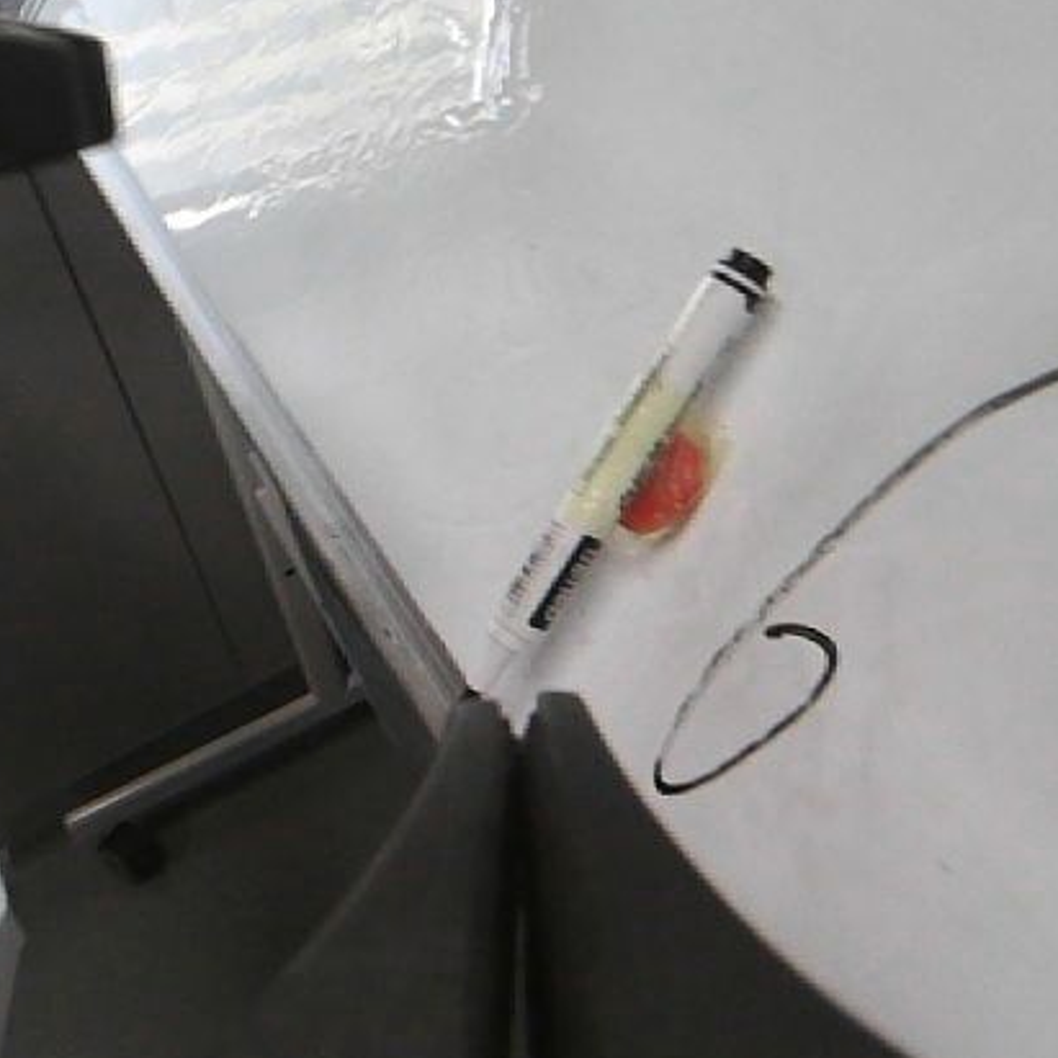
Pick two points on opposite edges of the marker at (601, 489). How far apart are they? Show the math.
True size: about 14.2 cm
Edge pixels: (480, 674), (755, 258)
Size in the image = sqrt((755 - 480)^2 + (674 - 258)^2) = 499 px
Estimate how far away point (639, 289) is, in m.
0.371
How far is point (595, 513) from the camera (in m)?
0.323
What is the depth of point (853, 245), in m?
0.322
